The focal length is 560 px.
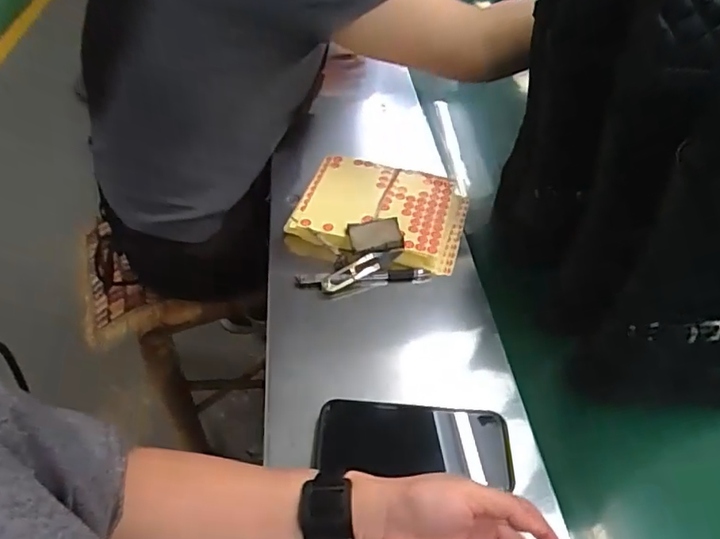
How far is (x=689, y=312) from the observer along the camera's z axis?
530 millimetres

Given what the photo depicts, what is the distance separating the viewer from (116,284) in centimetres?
93.3

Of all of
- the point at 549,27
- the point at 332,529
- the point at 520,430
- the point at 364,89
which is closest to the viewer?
the point at 332,529

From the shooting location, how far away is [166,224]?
2.570 feet

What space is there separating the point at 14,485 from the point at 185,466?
0.659 ft

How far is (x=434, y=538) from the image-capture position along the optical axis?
0.399m

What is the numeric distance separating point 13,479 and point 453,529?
0.932 feet

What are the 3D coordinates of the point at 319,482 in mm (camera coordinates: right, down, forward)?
(-29, 156, 411)

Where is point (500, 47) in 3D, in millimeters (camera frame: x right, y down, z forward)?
(200, -315, 796)

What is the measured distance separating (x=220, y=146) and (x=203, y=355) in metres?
0.916

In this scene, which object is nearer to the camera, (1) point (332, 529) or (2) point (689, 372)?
(1) point (332, 529)

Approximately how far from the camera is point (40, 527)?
0.239 m

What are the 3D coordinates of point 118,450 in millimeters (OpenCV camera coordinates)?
(-173, 130, 402)

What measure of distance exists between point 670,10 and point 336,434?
0.466 metres

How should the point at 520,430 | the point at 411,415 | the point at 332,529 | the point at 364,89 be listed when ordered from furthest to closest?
the point at 364,89 → the point at 520,430 → the point at 411,415 → the point at 332,529

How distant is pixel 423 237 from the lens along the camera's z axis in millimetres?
669

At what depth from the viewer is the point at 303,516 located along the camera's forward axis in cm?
40.0

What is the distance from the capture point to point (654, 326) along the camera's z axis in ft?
1.626

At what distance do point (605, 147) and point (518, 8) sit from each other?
0.237 metres

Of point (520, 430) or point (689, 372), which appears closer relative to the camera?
point (689, 372)

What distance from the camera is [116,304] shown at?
3.126 ft

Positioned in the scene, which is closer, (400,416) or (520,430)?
(400,416)

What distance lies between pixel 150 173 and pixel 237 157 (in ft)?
0.404
